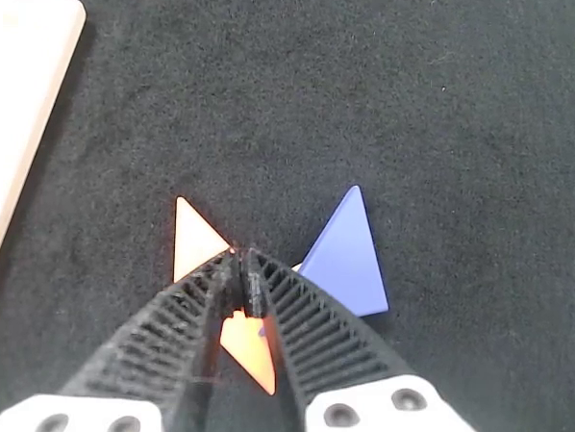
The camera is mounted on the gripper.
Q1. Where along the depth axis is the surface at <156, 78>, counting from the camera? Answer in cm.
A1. about 17.6 centimetres

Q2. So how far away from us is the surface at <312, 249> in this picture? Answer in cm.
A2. about 16.1 centimetres

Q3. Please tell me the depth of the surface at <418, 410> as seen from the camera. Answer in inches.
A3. about 3.1 inches

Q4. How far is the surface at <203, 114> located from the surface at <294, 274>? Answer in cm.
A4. about 9.1 centimetres

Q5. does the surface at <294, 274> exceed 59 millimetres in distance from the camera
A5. yes

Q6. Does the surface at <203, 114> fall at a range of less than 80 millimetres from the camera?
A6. no

